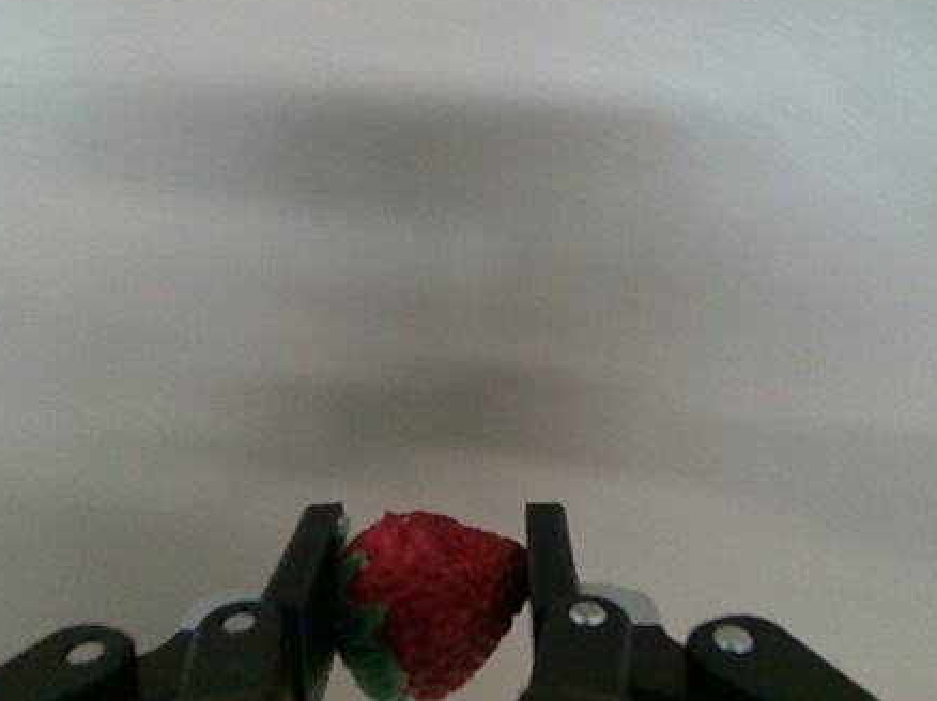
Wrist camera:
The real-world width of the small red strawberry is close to 28 millimeters.
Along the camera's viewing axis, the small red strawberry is 132 millimeters out.
